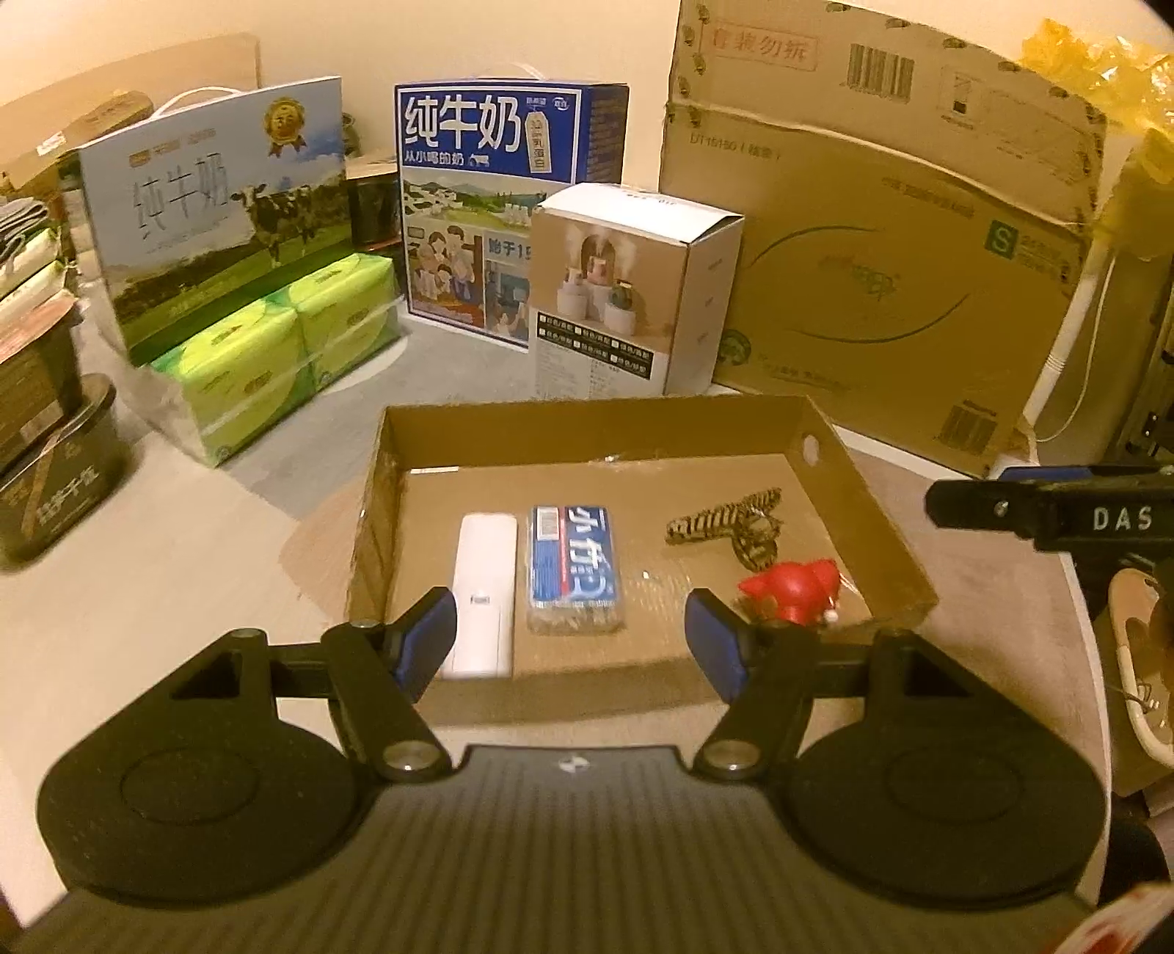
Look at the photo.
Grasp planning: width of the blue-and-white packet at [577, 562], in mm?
51
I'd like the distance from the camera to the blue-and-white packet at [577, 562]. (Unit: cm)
32.3
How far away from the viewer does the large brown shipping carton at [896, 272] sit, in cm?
39.0
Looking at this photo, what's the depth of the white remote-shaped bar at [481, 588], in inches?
12.8
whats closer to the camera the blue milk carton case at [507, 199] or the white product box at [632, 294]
white product box
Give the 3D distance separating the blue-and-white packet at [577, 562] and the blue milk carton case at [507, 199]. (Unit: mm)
350
